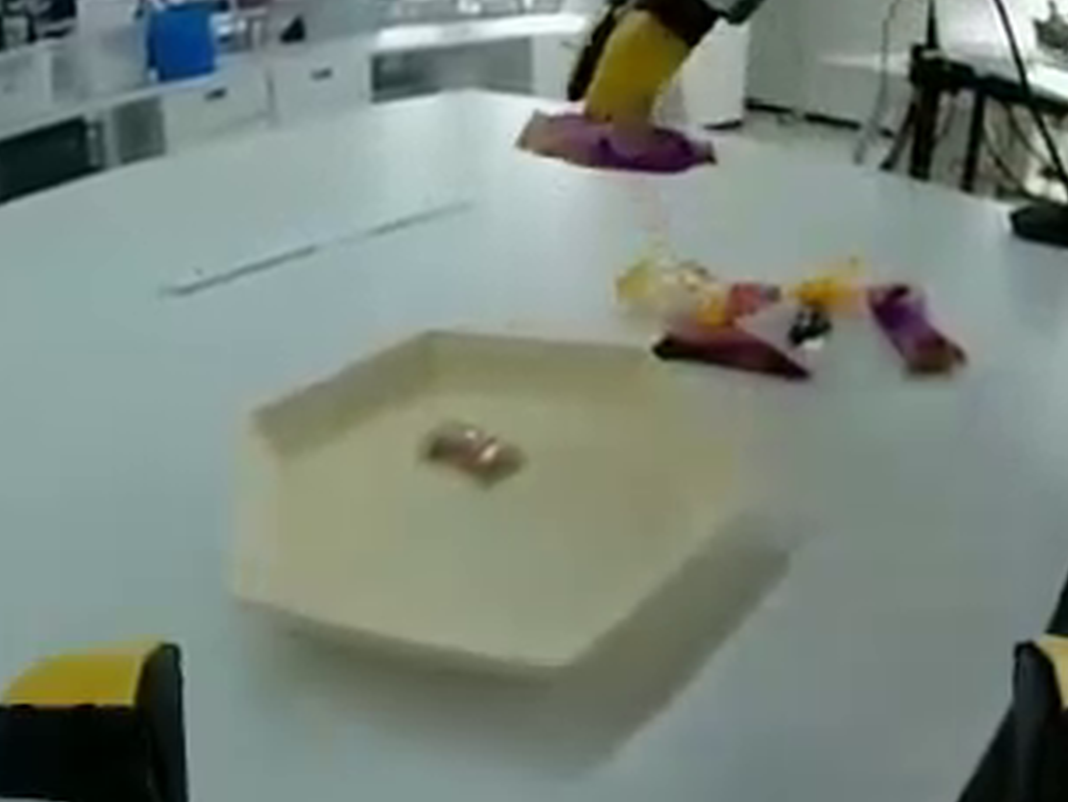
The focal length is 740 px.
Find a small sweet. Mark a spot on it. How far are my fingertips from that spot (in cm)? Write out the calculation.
Where the fingertips would meet: pixel (578, 619), depth ≈ 12.4 cm
Small sweet: pixel (470, 450), depth ≈ 32.7 cm
Ahead = object depth - fingertip depth = 32.7 - 12.4 = 20.3 cm
Right of the fingertips ≈ -5.2 cm
Down from the fingertips ≈ 0.2 cm
Total distance = sqrt(ahead^2 + right^2 + down^2) = sqrt(20.3^2 + (-5.2)^2 + 0.2^2) = 21.0 cm
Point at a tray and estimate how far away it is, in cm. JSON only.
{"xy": [505, 537], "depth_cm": 28.6}
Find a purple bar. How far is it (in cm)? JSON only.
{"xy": [614, 141], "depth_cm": 31.0}
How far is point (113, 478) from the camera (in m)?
0.311
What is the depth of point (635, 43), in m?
0.278
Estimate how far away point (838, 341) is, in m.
0.447
